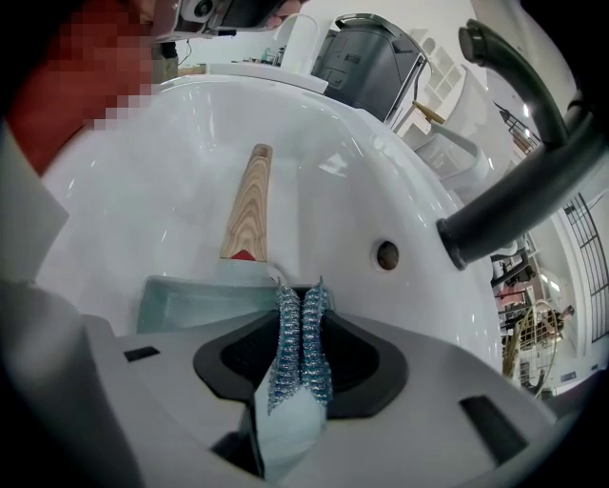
How far apart, point to point, are point column 175, row 280 and the glittery blue scrubber near column 312, row 345 in centimeters? Round it. Leave out the unit.
Answer: 11
Range to the wooden handle near column 249, row 202 in centimeters? Round it. Leave out the unit.
Answer: 12
Tell me the distance from the viewpoint to point column 217, row 306. Answer in centimeters. Round it. Leave out the unit.
Answer: 11
